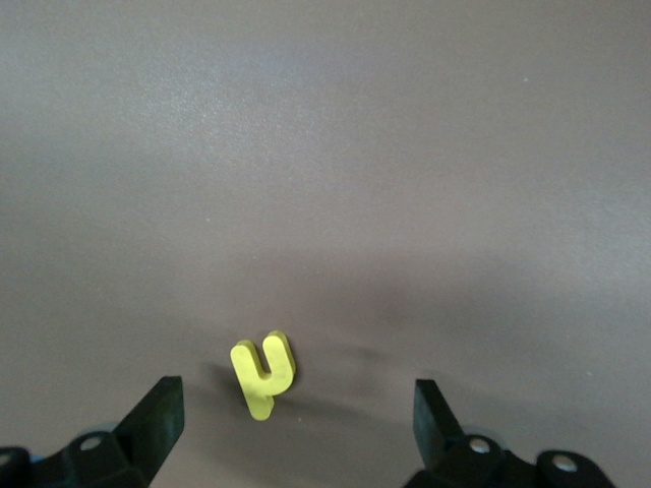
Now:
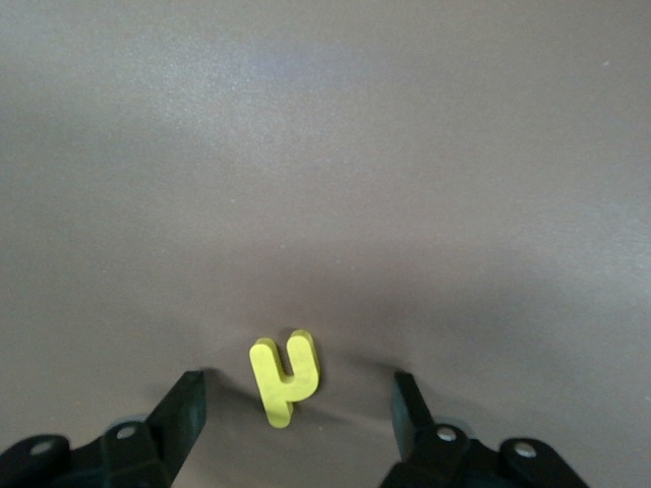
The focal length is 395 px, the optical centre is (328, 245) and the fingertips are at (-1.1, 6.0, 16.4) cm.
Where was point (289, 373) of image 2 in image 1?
[267, 371]
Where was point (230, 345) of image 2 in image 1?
[213, 346]
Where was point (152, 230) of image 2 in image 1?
[138, 250]
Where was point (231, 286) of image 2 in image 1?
[212, 295]
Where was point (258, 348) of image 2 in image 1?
[238, 349]
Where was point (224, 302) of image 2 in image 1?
[206, 310]
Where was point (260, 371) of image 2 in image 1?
[241, 370]
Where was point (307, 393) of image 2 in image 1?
[284, 388]
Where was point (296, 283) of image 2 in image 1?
[270, 289]
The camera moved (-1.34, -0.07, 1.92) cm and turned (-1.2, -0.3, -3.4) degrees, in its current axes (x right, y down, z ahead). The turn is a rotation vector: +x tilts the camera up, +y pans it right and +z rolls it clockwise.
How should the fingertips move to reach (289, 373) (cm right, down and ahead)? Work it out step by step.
Match in image 1: (267, 371)
Lens distortion: small
Corrected for the turn = (267, 371) rotated by (1.2, 0.3, 3.4) degrees = (262, 358)
Disparity in x = 262 - 289 = -27 px
Pixels from centre = 262 - 328 = -66 px
Depth = (focal length · move right - pixels from centre · move ahead) / disparity = (395 · (-1.34) - (-66) · 1.92) / (-27) = (-529.3 - (-126.72)) / (-27) = -402.58 / (-27) = 14.9 cm
Right of the camera = (x - centre x) · depth / focal length = (289 - 328) · 14.9 / 395 = -1.5 cm
Down from the camera = (y - centre y) · depth / focal length = (373 - 245) · 14.9 / 395 = 4.8 cm
Offset = (right, down, depth) - fingertips = (-1.5, 4.8, 14.9) - (-1.1, 6.0, 16.4) = (-0.4, -1.2, -1.5) cm
Is that point where the fingertips would close? maybe
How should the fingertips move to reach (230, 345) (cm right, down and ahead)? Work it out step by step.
Match in image 1: (213, 346)
Lens distortion: small
Corrected for the turn = (213, 346) rotated by (1.2, 0.3, 3.4) degrees = (210, 330)
Disparity in x = 210 - 230 = -20 px
Pixels from centre = 210 - 328 = -118 px
Depth = (focal length · move right - pixels from centre · move ahead) / disparity = (395 · (-1.34) - (-118) · 1.92) / (-20) = (-529.3 - (-226.56)) / (-20) = -302.74 / (-20) = 15.1 cm
Right of the camera = (x - centre x) · depth / focal length = (230 - 328) · 15.1 / 395 = -3.7 cm
Down from the camera = (y - centre y) · depth / focal length = (345 - 245) · 15.1 / 395 = 3.8 cm
Offset = (right, down, depth) - fingertips = (-3.7, 3.8, 15.1) - (-1.1, 6.0, 16.4) = (-2.6, -2.2, -1.3) cm
Is that point where the fingertips would close? no
